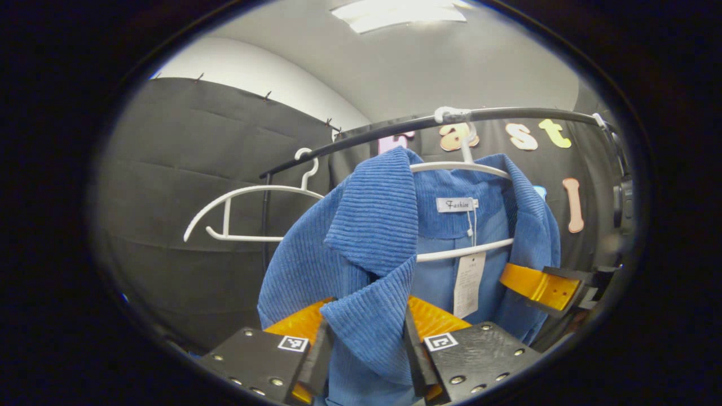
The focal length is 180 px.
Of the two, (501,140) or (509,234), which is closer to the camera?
(509,234)

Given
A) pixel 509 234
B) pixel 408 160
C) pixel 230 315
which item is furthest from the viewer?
pixel 230 315

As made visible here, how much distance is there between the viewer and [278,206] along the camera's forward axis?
39.57 inches

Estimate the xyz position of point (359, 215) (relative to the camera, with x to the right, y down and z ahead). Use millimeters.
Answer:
(-1, 7, 115)

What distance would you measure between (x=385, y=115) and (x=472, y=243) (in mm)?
2987

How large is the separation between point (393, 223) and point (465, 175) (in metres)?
0.147

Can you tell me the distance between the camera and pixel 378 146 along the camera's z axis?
1.176 meters

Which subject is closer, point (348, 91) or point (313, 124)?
point (313, 124)

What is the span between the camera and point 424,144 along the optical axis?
1006mm

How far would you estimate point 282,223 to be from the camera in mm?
1005

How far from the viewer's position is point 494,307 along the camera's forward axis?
0.150m

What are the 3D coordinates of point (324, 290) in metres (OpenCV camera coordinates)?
(-0.030, 0.078, 0.129)

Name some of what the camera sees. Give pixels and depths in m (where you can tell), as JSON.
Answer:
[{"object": "empty white hanger", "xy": [226, 217]}, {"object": "black rail", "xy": [507, 115]}, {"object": "blue corduroy jacket", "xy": [372, 225], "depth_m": 0.111}]

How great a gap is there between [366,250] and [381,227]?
1.8 centimetres

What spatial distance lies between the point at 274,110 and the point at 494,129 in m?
1.500

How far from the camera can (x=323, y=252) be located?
5.28 inches

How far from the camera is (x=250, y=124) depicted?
91.9cm

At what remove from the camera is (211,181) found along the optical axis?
712 millimetres
